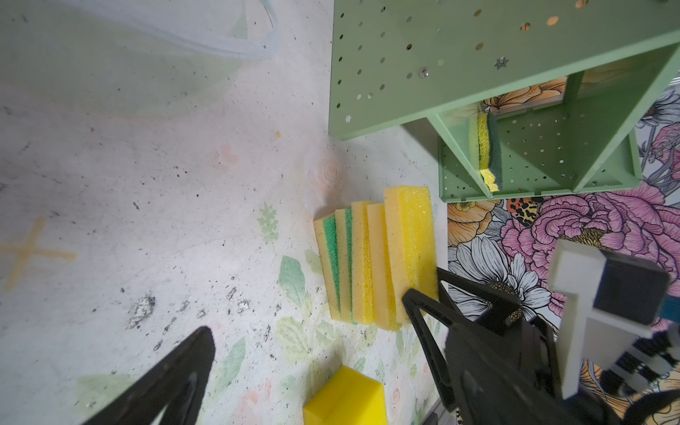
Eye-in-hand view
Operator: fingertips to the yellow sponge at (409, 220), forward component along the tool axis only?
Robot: 12.3 centimetres.
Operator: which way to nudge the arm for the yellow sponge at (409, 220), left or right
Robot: Right.
